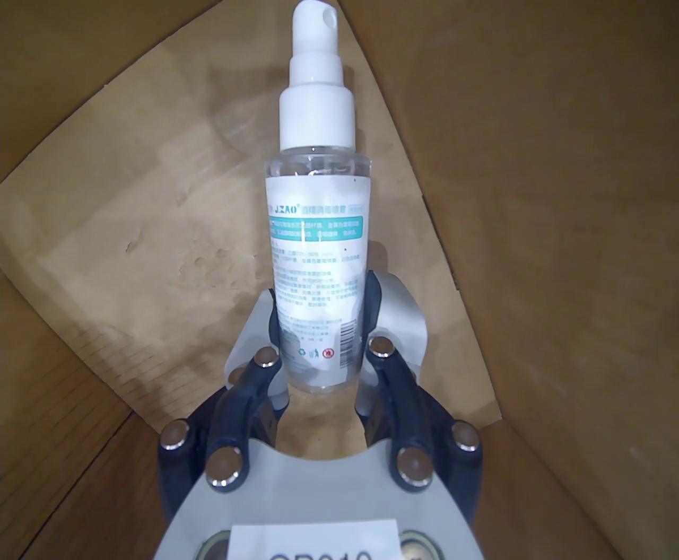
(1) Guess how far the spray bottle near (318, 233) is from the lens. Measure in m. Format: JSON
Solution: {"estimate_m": 0.091}
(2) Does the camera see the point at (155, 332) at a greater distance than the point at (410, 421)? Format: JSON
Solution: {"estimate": true}
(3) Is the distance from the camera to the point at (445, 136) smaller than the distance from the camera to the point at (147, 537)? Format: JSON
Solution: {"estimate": true}
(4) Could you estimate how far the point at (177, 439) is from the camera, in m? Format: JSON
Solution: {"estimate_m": 0.065}
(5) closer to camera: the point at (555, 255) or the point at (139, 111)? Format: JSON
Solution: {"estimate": "point at (555, 255)"}
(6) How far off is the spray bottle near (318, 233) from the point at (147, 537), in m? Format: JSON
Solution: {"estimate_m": 0.186}
